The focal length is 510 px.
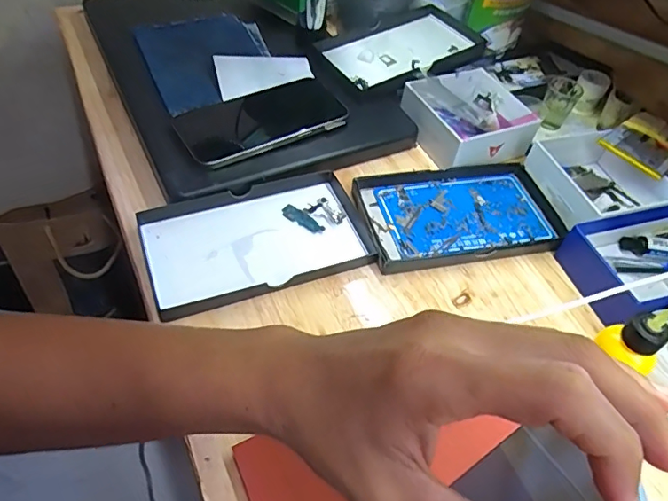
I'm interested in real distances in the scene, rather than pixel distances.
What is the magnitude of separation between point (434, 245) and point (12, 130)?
2.600 feet

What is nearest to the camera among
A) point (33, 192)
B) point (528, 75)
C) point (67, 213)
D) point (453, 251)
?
point (453, 251)

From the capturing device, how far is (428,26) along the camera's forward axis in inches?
24.46

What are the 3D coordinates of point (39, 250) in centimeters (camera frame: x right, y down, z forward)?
(-47.4, -0.1, 82.4)

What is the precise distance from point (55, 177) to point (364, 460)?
3.232 feet

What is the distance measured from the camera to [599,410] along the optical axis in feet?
0.470

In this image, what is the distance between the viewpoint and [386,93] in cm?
53.6

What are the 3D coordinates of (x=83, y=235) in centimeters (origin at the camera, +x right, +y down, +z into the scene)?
(-40.9, -2.5, 83.5)

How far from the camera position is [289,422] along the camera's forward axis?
0.671 feet

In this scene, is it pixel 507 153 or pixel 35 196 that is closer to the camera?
pixel 507 153

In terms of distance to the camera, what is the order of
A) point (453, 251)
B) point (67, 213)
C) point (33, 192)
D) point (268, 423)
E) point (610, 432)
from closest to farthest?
point (610, 432), point (268, 423), point (453, 251), point (67, 213), point (33, 192)

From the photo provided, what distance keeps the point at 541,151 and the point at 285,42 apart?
314 millimetres

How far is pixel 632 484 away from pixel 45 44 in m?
0.880

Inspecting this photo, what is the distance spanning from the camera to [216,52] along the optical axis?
21.13 inches

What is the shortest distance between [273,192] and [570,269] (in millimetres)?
271

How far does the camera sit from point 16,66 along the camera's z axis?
77.5cm

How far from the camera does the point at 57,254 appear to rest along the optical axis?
2.730 ft

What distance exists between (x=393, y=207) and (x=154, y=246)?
0.681 feet

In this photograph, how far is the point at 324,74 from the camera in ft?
1.836

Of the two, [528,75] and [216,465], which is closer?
[216,465]

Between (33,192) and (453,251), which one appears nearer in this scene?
(453,251)

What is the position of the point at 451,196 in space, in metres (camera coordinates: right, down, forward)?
(0.111, -0.051, 0.475)

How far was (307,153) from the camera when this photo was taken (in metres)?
0.479
